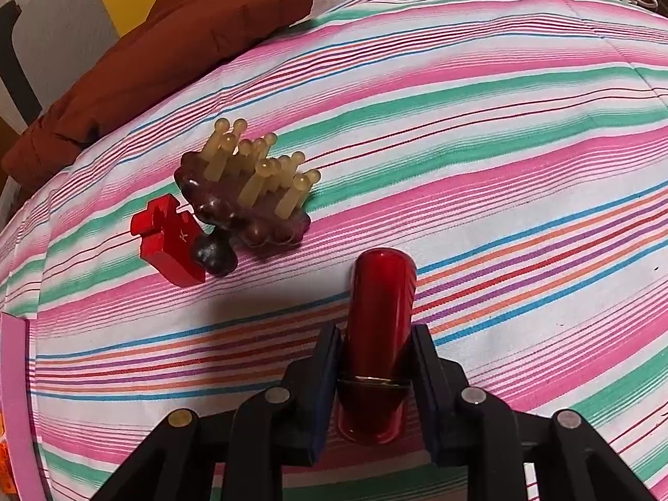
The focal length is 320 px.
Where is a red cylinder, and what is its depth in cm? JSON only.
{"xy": [373, 382], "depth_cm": 10.2}
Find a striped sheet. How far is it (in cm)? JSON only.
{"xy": [516, 129], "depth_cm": 15.8}
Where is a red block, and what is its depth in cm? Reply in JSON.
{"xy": [170, 233], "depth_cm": 12.6}
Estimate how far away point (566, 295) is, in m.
0.121
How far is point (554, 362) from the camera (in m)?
0.111
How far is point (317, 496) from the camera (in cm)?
10.1
